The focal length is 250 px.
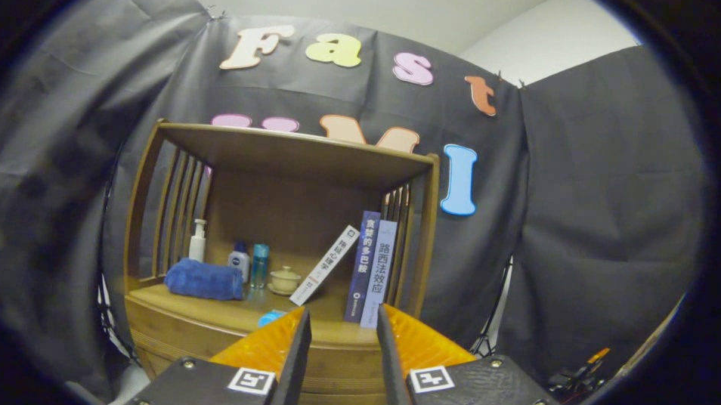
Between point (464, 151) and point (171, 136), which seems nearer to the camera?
point (171, 136)

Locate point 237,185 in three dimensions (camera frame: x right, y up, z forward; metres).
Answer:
(-0.373, 0.063, 0.688)

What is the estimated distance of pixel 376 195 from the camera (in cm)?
78.2

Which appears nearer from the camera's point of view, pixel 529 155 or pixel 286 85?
pixel 286 85

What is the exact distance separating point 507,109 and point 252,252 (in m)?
1.40

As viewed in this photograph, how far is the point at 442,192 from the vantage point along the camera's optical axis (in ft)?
2.94

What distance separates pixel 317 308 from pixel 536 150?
129.8cm

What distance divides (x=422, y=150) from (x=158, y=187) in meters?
0.95

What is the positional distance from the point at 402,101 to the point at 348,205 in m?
0.51

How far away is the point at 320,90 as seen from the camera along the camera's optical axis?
0.78 meters

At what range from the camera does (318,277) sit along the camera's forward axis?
537mm

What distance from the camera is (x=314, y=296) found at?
2.045ft

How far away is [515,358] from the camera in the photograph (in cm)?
83.7

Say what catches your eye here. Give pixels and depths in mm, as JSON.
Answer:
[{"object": "white pump bottle", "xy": [198, 240], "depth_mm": 559}, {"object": "wooden cabinet", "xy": [282, 234], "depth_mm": 698}, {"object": "lidded cream cup", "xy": [285, 279], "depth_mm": 586}, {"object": "folded blue towel", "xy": [205, 280], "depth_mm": 421}, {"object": "small blue-capped bottle", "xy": [239, 260], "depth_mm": 615}]

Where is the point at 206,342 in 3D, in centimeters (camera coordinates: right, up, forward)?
(-26.2, -27.3, 29.5)

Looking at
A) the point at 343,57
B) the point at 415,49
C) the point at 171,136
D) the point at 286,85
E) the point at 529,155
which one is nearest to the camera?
the point at 171,136

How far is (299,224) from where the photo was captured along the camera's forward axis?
71.5 cm

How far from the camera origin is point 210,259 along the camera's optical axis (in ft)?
2.08
